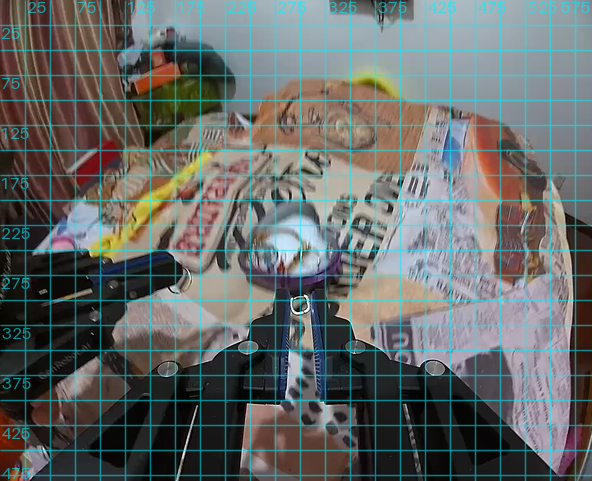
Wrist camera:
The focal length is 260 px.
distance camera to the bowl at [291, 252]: 25.8 cm.
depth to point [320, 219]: 30.1 cm.
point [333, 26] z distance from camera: 94.7 cm.
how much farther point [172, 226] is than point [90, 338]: 24.5 cm.
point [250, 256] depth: 26.5 cm.
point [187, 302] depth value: 25.2 cm.
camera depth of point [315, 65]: 115.9 cm.
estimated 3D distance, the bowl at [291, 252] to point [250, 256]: 4.4 cm.
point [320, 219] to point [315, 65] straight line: 126.3 cm.
